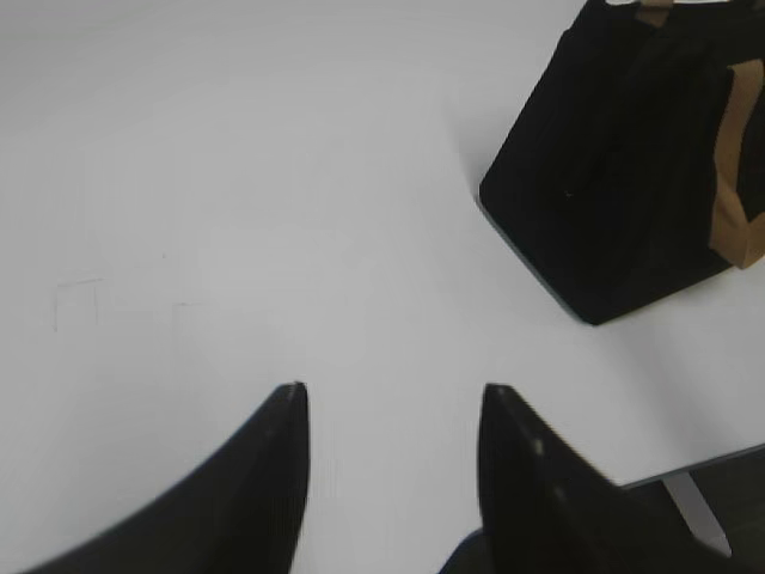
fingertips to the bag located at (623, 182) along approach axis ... 0.24 m
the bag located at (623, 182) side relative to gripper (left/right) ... Right
